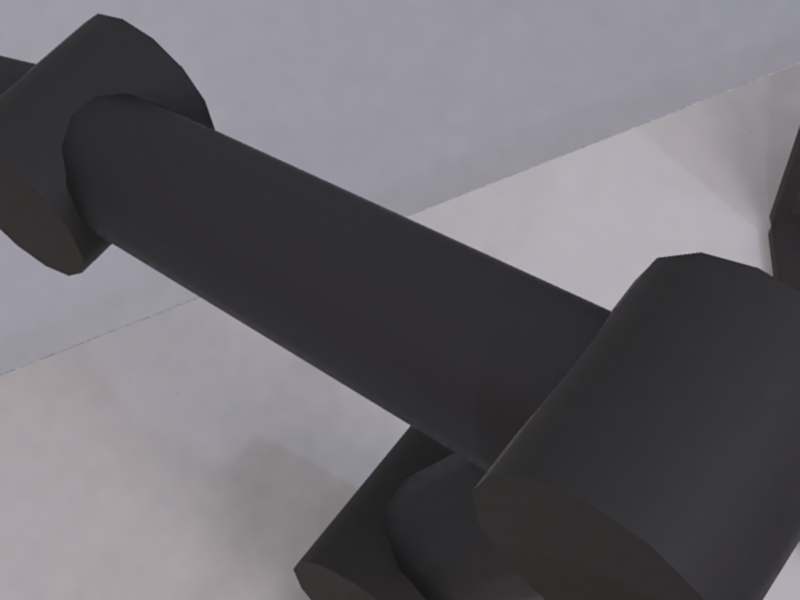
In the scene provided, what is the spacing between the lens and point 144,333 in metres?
0.789

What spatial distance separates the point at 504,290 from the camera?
447mm

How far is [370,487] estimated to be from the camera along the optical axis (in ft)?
1.980

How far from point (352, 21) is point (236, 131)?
242mm

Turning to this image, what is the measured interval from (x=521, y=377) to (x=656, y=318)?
0.153ft

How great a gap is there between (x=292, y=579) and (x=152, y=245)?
232 mm

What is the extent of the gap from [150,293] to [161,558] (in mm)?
946

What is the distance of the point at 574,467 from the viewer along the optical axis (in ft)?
1.228

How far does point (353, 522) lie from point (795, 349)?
251 millimetres

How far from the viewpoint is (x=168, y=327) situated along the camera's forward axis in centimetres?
79.2

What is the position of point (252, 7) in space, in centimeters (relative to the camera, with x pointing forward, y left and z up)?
(187.5, 20.3, 40.3)

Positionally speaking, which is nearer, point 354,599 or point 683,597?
point 683,597

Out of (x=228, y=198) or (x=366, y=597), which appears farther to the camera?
(x=366, y=597)

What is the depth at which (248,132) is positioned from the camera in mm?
1767

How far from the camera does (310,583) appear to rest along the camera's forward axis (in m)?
0.609

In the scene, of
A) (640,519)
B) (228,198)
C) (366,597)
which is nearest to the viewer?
(640,519)

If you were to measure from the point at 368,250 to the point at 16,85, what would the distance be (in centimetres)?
23.9

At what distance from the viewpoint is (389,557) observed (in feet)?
1.871

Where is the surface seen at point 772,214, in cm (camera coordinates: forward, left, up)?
(82.9, -22.7, 5.2)

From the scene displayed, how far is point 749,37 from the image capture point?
6.160ft

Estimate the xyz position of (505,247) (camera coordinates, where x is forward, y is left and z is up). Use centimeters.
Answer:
(82.8, -6.4, 3.2)

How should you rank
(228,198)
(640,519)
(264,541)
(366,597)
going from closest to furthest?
(640,519) < (228,198) < (366,597) < (264,541)

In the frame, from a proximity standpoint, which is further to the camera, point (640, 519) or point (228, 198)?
point (228, 198)
